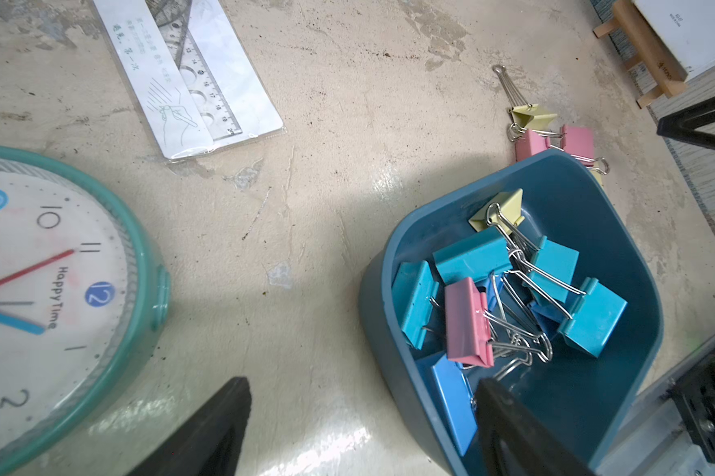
1. Could you estimate how far the teal-rimmed clock @ 51,274 is from the camera? [cm]
10.9 centimeters
2. I need to line up with the teal-rimmed clock @ 51,274. How far sideways? [cm]
left by 12.8 centimeters
3. What vertical offset, in the gripper frame, lies between the teal-rimmed clock @ 51,274 and the gripper's approach axis? [cm]
up by 2.7 centimeters
